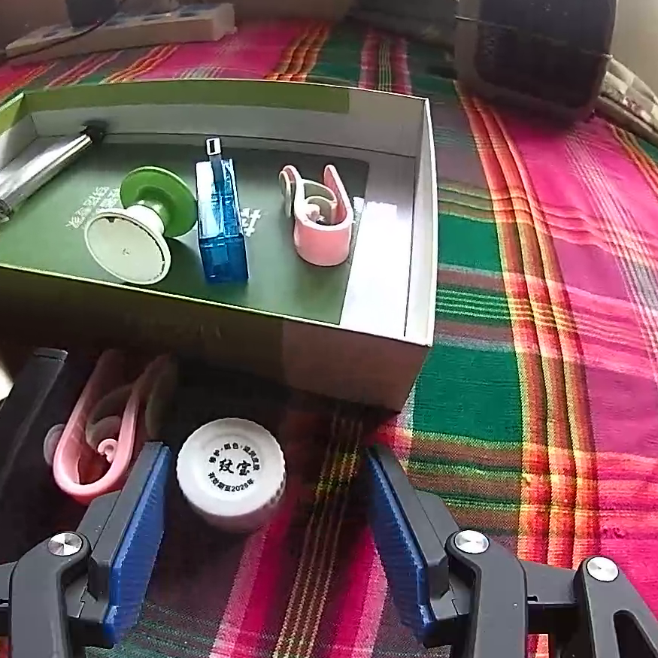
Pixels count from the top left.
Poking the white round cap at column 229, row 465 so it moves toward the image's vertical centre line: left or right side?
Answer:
left
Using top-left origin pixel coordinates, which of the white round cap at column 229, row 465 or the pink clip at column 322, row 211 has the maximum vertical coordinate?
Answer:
the white round cap
